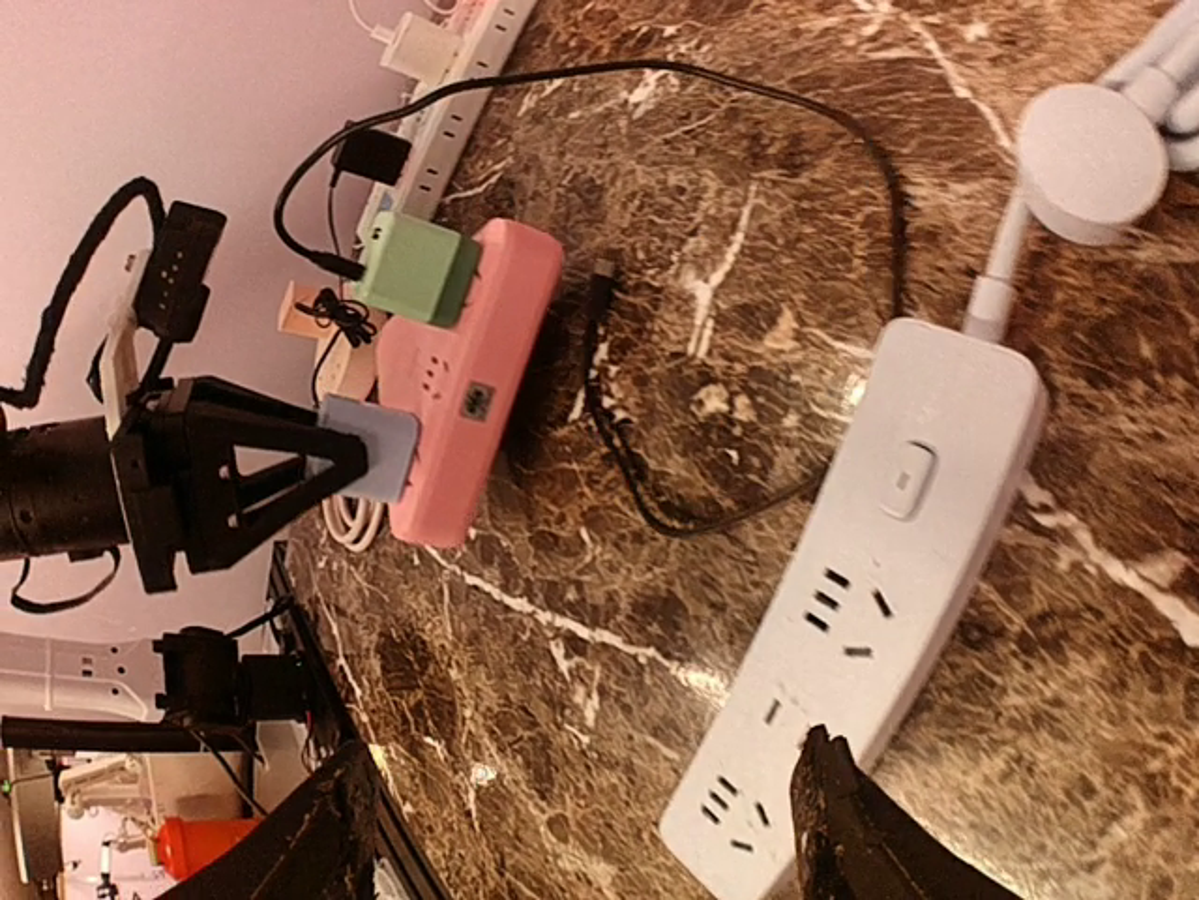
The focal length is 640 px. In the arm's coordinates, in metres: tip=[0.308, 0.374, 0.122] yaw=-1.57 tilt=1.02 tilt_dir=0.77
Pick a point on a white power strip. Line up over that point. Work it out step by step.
White power strip: pixel (918, 492)
Where the gripper would land: (829, 700)
Gap right in the image ≈ 0.027 m
Gap up in the image ≈ 0.050 m
Image right, in the arm's axes = (cos(yaw), sin(yaw)) = (cos(-1.57), sin(-1.57)) = (0.001, -1.000)
Image up, in the arm's axes = (-sin(yaw), cos(yaw)) = (1.000, 0.001)
Move = gap right × image right + gap up × image up = 0.027 × (0.001, -1.000) + 0.050 × (1.000, 0.001) = (0.050, -0.027) m
New position = tip + move = (0.308, 0.374) + (0.050, -0.027) = (0.358, 0.347) m
Distance to move = √(0.050² + (-0.027)²) = 0.057 m
Lined up before moving (within 0.02 m)? 0.057 ≥ 0.02, so no
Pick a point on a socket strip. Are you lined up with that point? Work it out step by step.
Socket strip: pixel (439, 132)
Where the gripper would land: (829, 700)
Gap right in the image ≈ -0.243 m
Gap up in the image ≈ 0.330 m
Image right, in the arm's axes = (cos(yaw), sin(yaw)) = (cos(-1.57), sin(-1.57)) = (0.001, -1.000)
Image up, in the arm's axes = (-sin(yaw), cos(yaw)) = (1.000, 0.001)
Move = gap right × image right + gap up × image up = -0.243 × (0.001, -1.000) + 0.330 × (1.000, 0.001) = (0.330, 0.243) m
New position = tip + move = (0.308, 0.374) + (0.330, 0.243) = (0.638, 0.617) m
Distance to move = √(0.330² + 0.243²) = 0.410 m
Lined up (within 0.02 m)? 0.410 ≥ 0.02, so no
